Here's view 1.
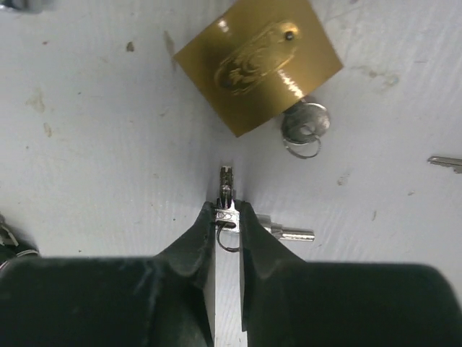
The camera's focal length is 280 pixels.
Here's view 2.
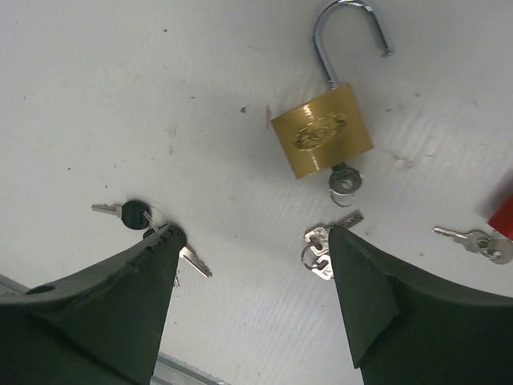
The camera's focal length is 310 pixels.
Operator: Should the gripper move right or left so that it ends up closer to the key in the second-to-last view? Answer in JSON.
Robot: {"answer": "right"}
